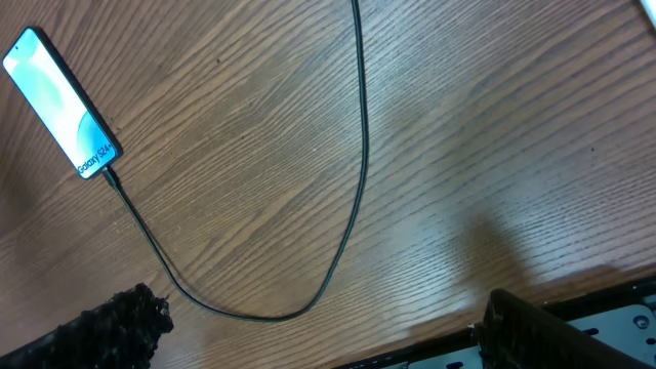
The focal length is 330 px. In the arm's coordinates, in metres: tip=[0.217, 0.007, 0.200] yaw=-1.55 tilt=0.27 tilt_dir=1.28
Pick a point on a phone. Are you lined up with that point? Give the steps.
Phone: pixel (39, 72)
Where the gripper would land: (390, 144)
Offset right in the picture ≈ -0.381 m
Offset up in the picture ≈ 0.055 m
Picture right, in the arm's axes = (cos(yaw), sin(yaw)) = (cos(-1.55), sin(-1.55)) = (0.021, -1.000)
Picture up, in the arm's axes = (-sin(yaw), cos(yaw)) = (1.000, 0.021)
Move = offset right * picture right + offset up * picture up = -0.381 * (0.021, -1.000) + 0.055 * (1.000, 0.021) = (0.047, 0.382) m
New position = tip + move = (0.217, 0.007) + (0.047, 0.382) = (0.264, 0.389) m
Length of the move = sqrt(0.047^2 + 0.382^2) = 0.385 m
Lined up (within 0.02 m)? 0.385 >= 0.02, so no
